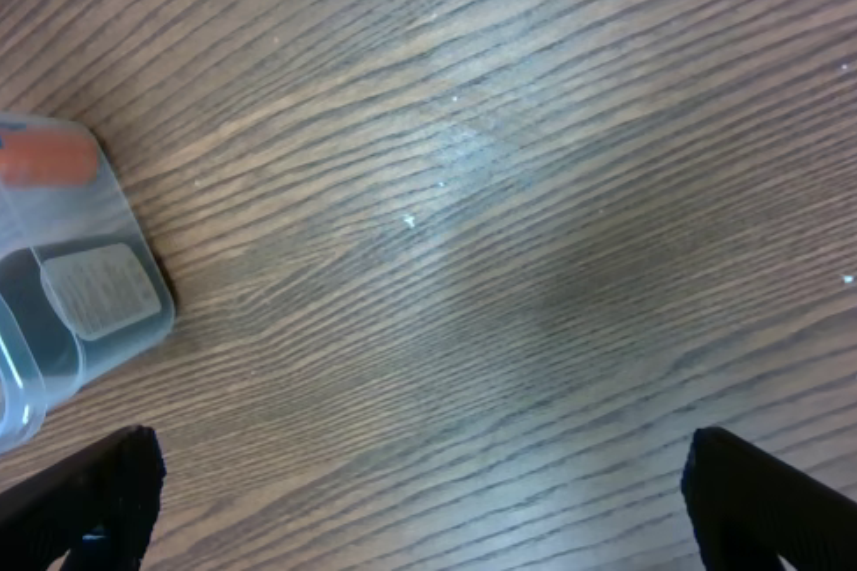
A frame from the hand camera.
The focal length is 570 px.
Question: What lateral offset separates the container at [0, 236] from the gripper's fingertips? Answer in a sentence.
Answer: The side offset from the fingertips to the container at [0, 236] works out to 14.3 centimeters left.

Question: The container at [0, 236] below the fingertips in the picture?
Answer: No.

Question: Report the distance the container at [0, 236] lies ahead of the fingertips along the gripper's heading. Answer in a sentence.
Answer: The forward offset of the container at [0, 236] from the gripper's fingertips along the gripper's pointing direction is 10.6 centimeters.

